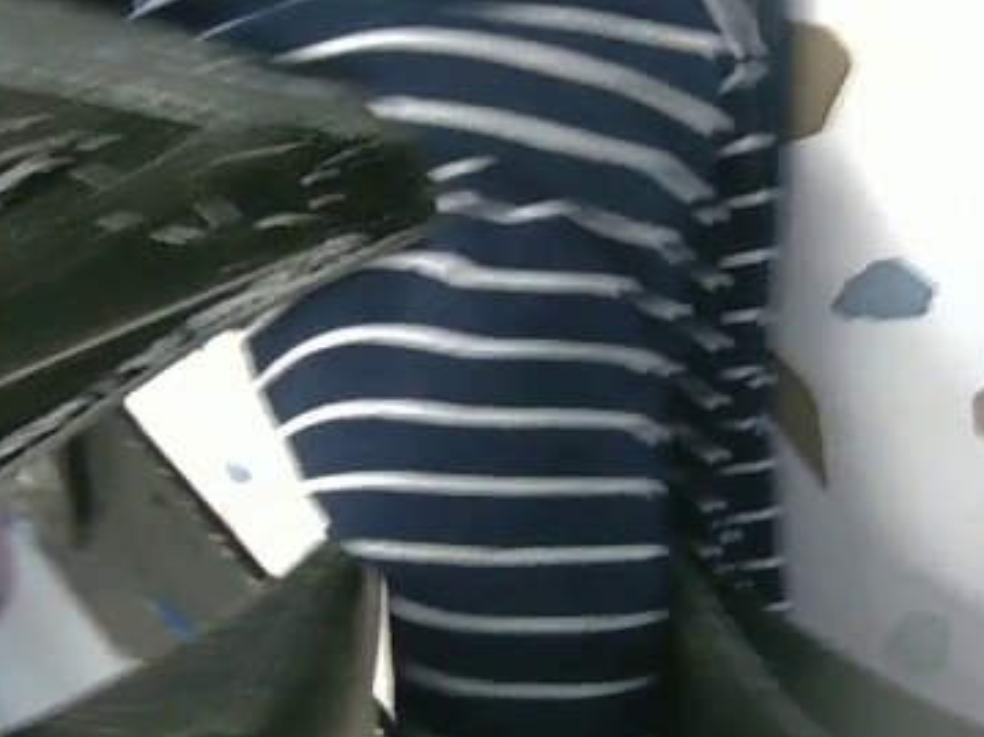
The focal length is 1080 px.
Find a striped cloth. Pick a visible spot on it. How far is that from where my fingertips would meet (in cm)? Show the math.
Where the fingertips would meet: pixel (505, 538), depth ~ 14.9 cm
Striped cloth: pixel (522, 406), depth ~ 10.3 cm
Forward = object depth - fingertip depth = 10.3 - 14.9 = -4.6 cm
Right of the fingertips ~ 0.2 cm
Down from the fingertips ~ -1.8 cm
Distance = sqrt(forward**2 + right**2 + down**2) = sqrt((-4.6)**2 + 0.2**2 + (-1.8)**2) = 4.9 cm
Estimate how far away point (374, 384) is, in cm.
10.5
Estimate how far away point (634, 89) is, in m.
0.102
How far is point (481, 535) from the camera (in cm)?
10.5
